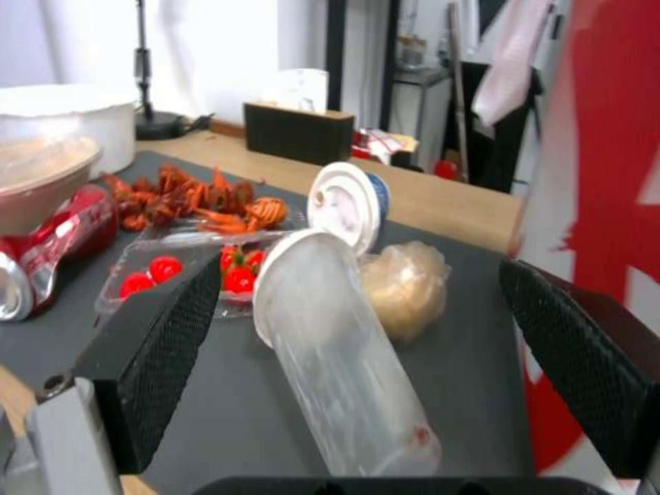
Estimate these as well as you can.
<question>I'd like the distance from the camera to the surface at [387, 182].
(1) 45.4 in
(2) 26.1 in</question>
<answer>2</answer>
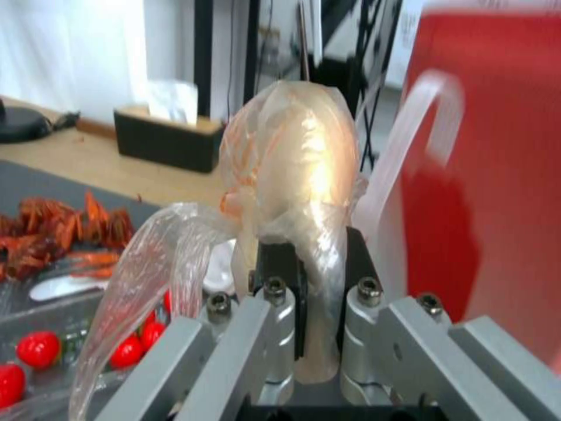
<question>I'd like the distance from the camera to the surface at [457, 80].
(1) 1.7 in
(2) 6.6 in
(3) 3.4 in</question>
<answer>2</answer>
